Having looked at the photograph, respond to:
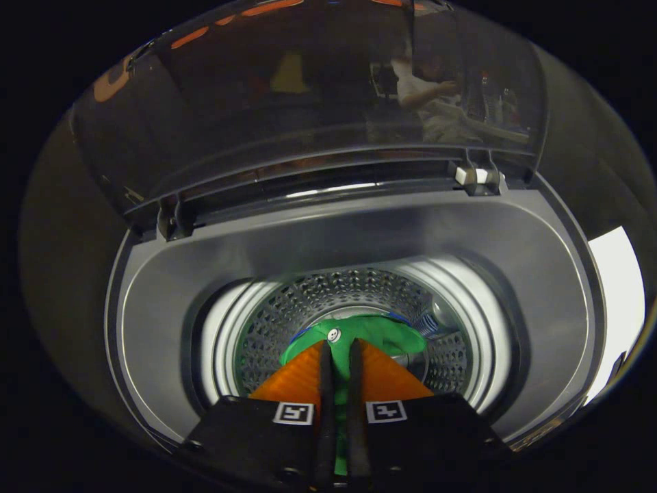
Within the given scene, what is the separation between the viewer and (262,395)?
7.4 cm

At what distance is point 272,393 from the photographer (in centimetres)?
7.6

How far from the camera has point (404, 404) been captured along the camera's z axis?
0.196 feet

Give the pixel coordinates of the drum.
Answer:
(335, 294)

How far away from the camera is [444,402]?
0.185ft

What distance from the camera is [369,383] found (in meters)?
0.08
